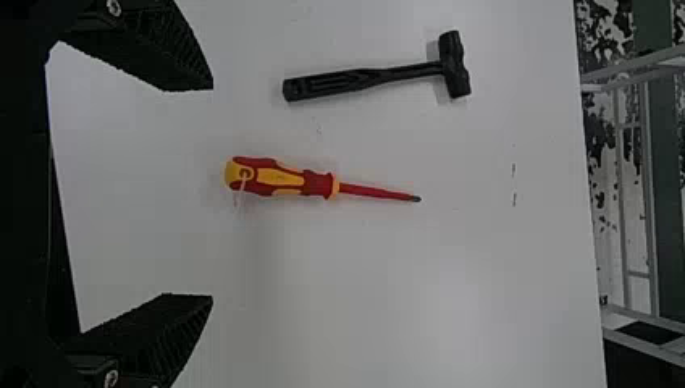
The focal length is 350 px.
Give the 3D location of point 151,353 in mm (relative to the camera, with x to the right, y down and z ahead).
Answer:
(-67, 57, 122)

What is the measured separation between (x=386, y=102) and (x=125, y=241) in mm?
272

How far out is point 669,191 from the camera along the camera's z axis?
1.802 metres

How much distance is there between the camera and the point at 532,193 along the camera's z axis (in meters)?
0.442

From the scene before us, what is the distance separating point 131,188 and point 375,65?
254 millimetres

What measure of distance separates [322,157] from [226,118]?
0.307 feet

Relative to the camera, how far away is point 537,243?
44.5 cm

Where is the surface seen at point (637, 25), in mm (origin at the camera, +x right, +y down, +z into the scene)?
(1447, -823, 1707)

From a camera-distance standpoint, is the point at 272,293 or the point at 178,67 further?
the point at 272,293

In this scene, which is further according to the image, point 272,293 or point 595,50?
point 595,50

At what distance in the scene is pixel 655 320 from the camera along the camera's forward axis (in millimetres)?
1391

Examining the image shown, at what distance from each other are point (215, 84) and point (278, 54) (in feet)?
0.214

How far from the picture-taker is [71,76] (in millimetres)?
267

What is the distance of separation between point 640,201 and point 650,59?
3.037 ft

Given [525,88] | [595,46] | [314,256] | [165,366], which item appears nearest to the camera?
[165,366]

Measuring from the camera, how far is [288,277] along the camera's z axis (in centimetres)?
32.9

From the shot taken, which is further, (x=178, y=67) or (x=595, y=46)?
(x=595, y=46)

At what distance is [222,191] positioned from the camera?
1.008ft

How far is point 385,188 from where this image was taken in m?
0.366

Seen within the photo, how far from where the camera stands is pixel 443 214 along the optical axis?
392 mm

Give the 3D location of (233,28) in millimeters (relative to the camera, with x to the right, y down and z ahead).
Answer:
(-97, -146, 310)

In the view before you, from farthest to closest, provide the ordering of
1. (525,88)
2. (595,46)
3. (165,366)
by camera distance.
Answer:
1. (595,46)
2. (525,88)
3. (165,366)

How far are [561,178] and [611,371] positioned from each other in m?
1.750
